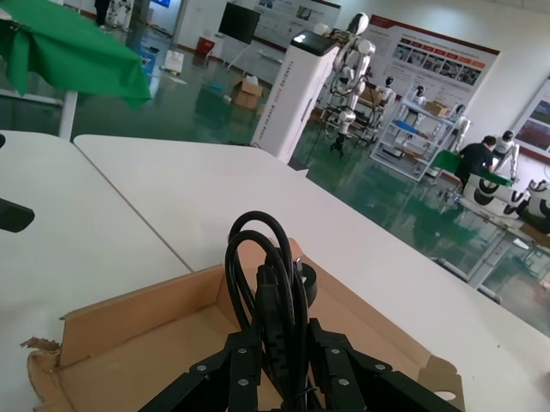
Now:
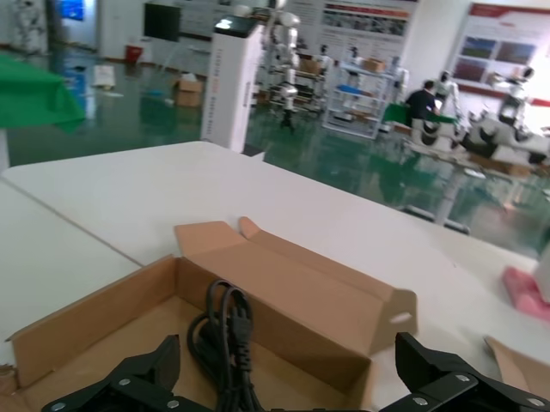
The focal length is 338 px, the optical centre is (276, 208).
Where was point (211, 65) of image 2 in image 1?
[280, 75]
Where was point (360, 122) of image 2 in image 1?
[409, 161]
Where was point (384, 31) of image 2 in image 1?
[455, 76]
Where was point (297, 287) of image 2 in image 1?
[339, 330]
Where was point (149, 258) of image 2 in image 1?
[195, 260]
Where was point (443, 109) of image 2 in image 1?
[498, 168]
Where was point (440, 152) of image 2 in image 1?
[492, 214]
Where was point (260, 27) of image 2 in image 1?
[336, 49]
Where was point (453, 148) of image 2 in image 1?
[507, 213]
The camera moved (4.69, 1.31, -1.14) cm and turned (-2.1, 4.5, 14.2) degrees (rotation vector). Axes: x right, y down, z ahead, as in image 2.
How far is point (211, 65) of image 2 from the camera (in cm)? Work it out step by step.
Same point in image 1: (280, 75)
Lens distortion: small
Without the rotation = (280, 75) rotated by (2.1, -4.5, -14.2) degrees = (218, 66)
Disparity in x = 218 - 211 = 7 px, too small to triangulate
Depth ≈ 248.0 cm
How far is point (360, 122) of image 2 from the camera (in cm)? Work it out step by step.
Same point in image 1: (409, 161)
Lens distortion: small
Without the rotation = (409, 161) rotated by (2.1, -4.5, -14.2) degrees = (364, 122)
Disparity in x = 364 - 360 = 4 px, too small to triangulate
Depth ≈ 568.1 cm
